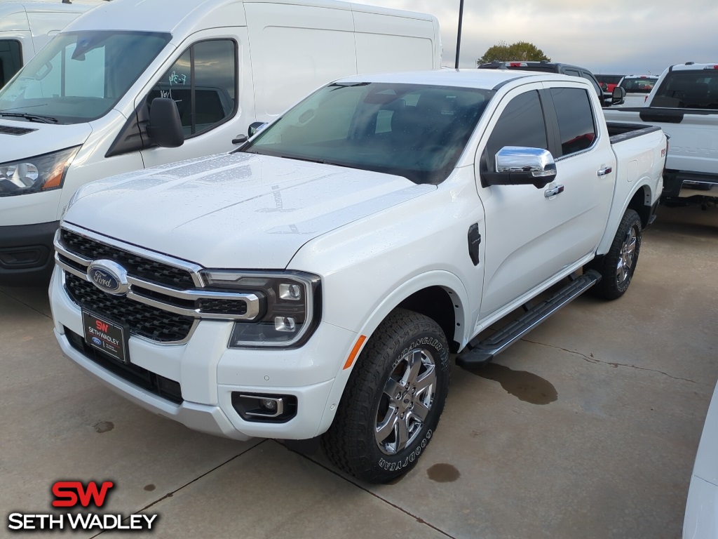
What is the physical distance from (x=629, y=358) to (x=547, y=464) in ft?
5.14

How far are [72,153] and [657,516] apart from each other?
4.12 m

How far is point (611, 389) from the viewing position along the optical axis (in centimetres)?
394

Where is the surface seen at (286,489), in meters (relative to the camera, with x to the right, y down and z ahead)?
(-0.33, 1.00, 2.94)

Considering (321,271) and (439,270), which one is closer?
(321,271)

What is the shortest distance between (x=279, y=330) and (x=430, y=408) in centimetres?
105

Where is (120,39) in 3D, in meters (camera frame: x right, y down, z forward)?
(-1.98, -1.91, 5.38)

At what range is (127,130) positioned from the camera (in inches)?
189

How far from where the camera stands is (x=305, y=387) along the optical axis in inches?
93.6

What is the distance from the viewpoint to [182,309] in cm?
242

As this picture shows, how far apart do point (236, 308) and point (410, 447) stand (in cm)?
115

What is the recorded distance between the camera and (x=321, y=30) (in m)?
6.41

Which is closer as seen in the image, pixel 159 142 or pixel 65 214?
pixel 65 214

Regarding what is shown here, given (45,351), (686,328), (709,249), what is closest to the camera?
(45,351)

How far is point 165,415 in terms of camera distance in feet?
8.41

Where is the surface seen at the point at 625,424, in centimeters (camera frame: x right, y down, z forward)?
(146, 85, 354)

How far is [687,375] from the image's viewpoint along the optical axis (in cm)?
417

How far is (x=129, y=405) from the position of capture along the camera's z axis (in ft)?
11.6

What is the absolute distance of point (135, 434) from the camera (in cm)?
330

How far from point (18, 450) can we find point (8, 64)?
20.1 feet

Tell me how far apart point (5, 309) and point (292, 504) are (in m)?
3.18

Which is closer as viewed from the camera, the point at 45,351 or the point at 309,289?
the point at 309,289

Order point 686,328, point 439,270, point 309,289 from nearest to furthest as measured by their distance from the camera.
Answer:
point 309,289 < point 439,270 < point 686,328
